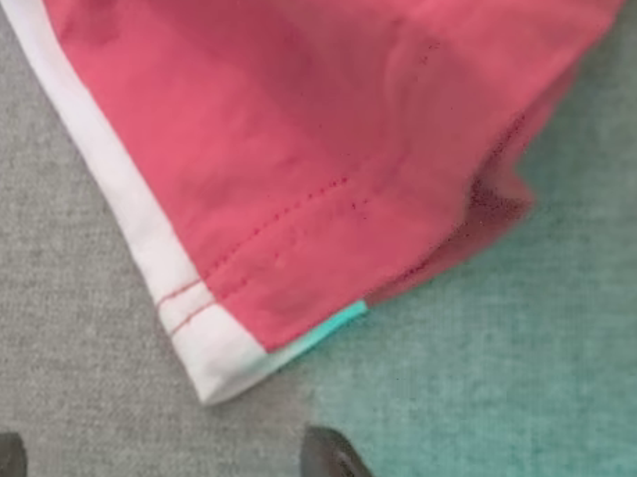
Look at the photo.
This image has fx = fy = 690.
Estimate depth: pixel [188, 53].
13.9 centimeters.

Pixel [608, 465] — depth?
Close to 10.1 centimeters.

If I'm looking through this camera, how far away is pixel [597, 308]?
11.0 centimeters or so.

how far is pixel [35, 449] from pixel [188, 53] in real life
About 8.0 centimeters.

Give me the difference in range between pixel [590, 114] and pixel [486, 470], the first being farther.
Close to 2.2 centimeters.

